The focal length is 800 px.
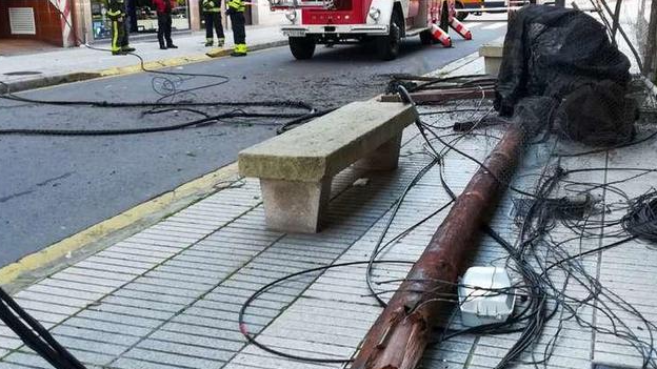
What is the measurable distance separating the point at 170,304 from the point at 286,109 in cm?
626

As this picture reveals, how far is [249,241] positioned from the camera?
17.1 feet

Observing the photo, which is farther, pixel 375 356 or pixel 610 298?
pixel 610 298

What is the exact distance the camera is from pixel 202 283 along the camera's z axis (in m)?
4.52

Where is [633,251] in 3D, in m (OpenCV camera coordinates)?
(1.82, 0.40, 4.78)

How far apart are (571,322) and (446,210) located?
1944 millimetres

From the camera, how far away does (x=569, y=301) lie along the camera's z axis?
411 cm

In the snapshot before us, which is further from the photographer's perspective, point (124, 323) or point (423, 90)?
point (423, 90)

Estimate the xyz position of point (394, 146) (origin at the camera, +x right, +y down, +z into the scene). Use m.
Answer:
(0.56, -0.32, 6.84)

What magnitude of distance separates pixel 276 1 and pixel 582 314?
552 inches

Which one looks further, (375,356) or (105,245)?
(105,245)

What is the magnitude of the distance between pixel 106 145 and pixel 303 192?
3.73m

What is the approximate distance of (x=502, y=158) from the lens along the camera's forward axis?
626cm

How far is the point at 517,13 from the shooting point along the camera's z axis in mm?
9055

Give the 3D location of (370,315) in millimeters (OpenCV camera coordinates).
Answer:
(208, 659, 4024)

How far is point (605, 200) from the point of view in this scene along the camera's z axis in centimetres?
580

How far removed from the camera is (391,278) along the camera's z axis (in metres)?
4.51

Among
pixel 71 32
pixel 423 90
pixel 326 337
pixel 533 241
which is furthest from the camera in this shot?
pixel 71 32

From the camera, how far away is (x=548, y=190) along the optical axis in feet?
19.4

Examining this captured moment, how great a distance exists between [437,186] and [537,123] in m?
1.83

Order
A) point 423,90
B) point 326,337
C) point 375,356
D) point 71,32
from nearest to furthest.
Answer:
point 375,356 < point 326,337 < point 423,90 < point 71,32

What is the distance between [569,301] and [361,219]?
1852 millimetres

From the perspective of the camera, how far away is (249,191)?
6441 mm
